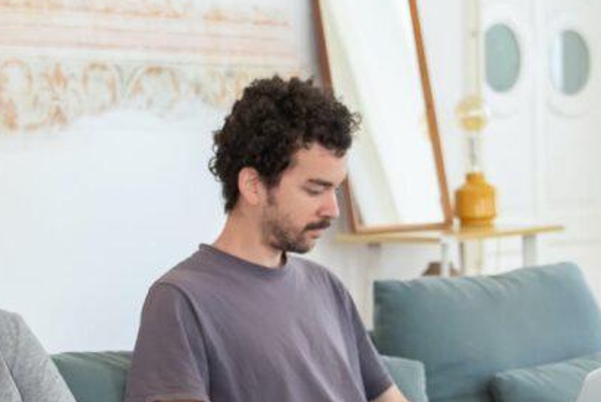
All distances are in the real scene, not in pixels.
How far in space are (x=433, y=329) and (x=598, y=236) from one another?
3.98 meters

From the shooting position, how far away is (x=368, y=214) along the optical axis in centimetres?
529

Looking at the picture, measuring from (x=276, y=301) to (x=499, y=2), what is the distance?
414cm

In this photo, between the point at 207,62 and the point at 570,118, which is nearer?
the point at 207,62

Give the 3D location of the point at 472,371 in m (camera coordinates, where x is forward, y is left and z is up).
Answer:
(3.25, -0.37, -0.37)

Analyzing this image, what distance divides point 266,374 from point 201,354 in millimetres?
115

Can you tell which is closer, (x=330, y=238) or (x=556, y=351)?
(x=556, y=351)

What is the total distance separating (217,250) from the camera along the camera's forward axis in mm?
2570

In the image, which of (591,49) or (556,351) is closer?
(556,351)

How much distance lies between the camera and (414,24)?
18.4ft

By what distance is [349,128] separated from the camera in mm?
2668

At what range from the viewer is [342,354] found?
260cm

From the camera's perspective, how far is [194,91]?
4.83m

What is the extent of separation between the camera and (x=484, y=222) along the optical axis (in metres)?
5.50

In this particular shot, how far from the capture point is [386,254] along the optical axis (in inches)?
219

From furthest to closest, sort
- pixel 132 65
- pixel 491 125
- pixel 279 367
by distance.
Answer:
pixel 491 125, pixel 132 65, pixel 279 367

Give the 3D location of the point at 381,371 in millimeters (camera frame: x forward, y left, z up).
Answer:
(2744, -149, -313)

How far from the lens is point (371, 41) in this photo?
17.8 ft

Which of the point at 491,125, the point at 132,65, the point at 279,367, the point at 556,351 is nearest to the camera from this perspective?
the point at 279,367

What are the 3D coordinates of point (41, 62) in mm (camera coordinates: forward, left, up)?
(4394, 757, 405)

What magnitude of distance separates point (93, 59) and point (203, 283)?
7.15ft

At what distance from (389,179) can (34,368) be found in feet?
11.1

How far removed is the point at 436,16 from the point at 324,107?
3.28 metres
